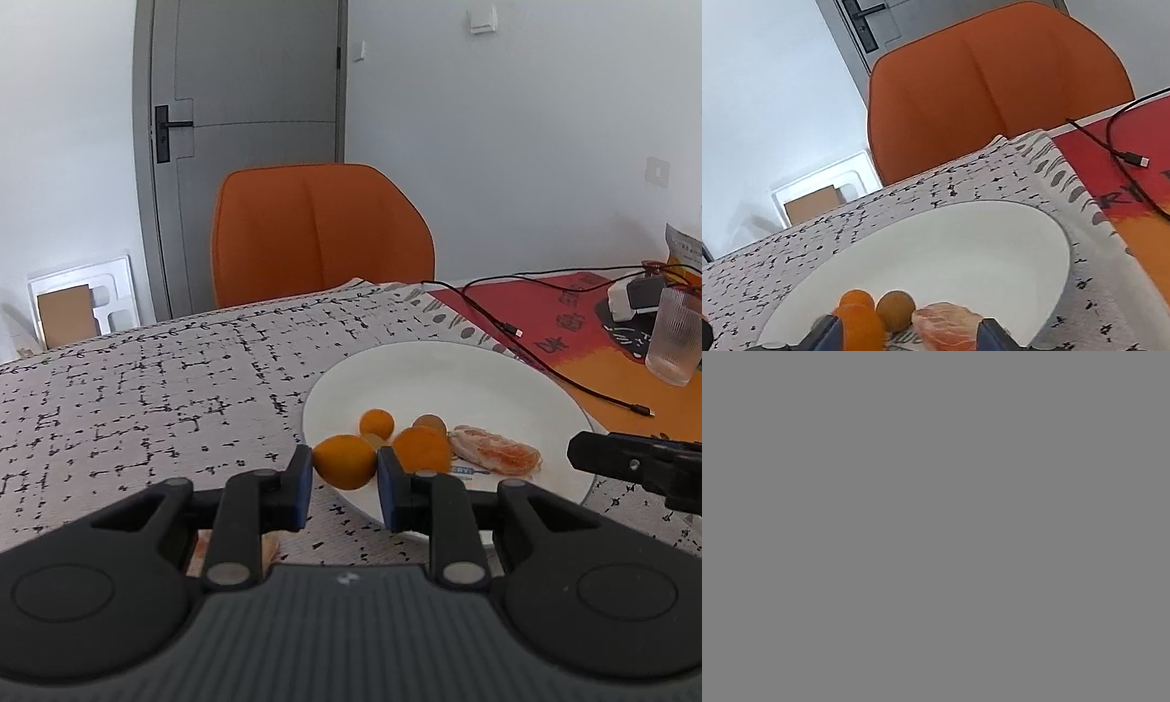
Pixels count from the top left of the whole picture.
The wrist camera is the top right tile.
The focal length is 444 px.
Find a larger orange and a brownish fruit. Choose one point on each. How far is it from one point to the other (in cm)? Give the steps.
Larger orange: pixel (861, 338), depth ≈ 24.7 cm
Brownish fruit: pixel (896, 310), depth ≈ 27.1 cm
Offset across the image ≈ 2.3 cm
Depth offset = 27.1 - 24.7 = 2.4 cm
Distance = sqrt(offset across the image^2 + depth offset^2) = sqrt(2.3^2 + 2.4^2) = 3.3 cm
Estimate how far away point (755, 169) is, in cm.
183.6
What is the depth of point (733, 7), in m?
1.551
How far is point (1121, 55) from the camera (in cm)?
123.7
